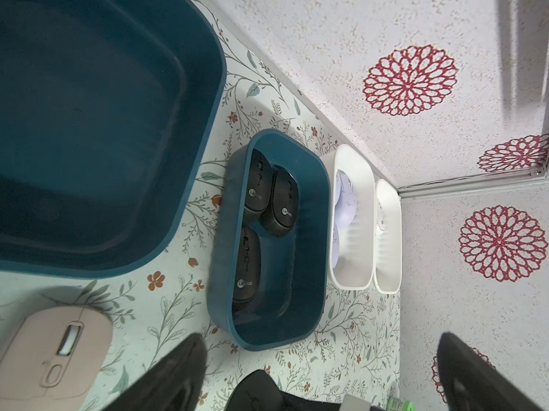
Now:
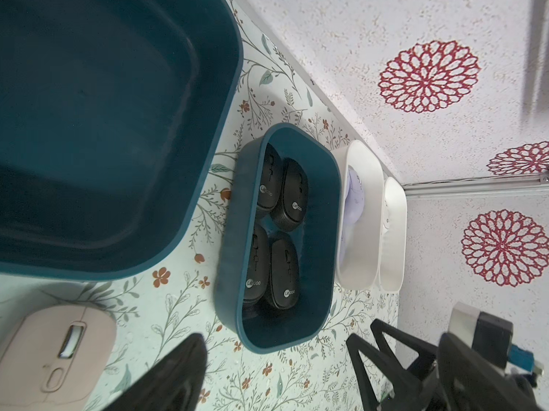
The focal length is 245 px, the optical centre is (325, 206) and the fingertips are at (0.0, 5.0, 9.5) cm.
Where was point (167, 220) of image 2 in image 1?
[158, 222]
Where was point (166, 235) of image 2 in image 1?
[157, 236]
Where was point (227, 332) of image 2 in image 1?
[223, 334]
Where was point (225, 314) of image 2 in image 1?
[217, 315]
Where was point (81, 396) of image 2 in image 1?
[79, 392]
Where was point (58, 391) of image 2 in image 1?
[57, 386]
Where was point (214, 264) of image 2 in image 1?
[208, 267]
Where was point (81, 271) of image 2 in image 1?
[77, 269]
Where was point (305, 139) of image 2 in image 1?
[291, 143]
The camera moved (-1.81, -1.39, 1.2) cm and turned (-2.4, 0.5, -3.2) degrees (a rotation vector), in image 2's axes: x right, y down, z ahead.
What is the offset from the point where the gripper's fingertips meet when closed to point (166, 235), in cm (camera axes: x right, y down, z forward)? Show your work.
In image 1: (157, 236)
Lens distortion: small
With the camera's turn undone = (157, 236) rotated by (2.4, -0.5, 3.2) degrees = (153, 216)
Shift in y = 216 - 235 = -19 px
Pixels from centre = 216 - 206 = 10 px
Depth = (focal length · move down - pixels from centre · move ahead) / shift = (245 · (-1.39) - 10 · 1.2) / (-19) = (-340.55 - 12) / (-19) = -352.55 / (-19) = 18.6 cm
Right of the camera ≈ -12.0 cm
Down from the camera ≈ 2.0 cm
Offset = (right, down, depth) - fingertips = (-12.0, 2.0, 18.6) - (0.0, 5.0, 9.5) = (-12.0, -3.0, 9.1) cm
Would closing now pinch that exact spot? no
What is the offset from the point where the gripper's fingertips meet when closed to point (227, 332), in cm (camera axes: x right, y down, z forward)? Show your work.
In image 1: (223, 334)
Lens distortion: small
With the camera's turn undone = (223, 334) rotated by (2.4, -0.5, 3.2) degrees = (216, 316)
Shift in y = 316 - 332 = -16 px
Pixels from centre = 316 - 206 = 110 px
Depth = (focal length · move down - pixels from centre · move ahead) / shift = (245 · (-1.39) - 110 · 1.2) / (-16) = (-340.55 - 132) / (-16) = -472.55 / (-16) = 29.5 cm
Right of the camera ≈ -11.8 cm
Down from the camera ≈ 14.3 cm
Offset = (right, down, depth) - fingertips = (-11.8, 14.3, 29.5) - (0.0, 5.0, 9.5) = (-11.8, 9.3, 20.0) cm
Would closing now pinch that exact spot? no
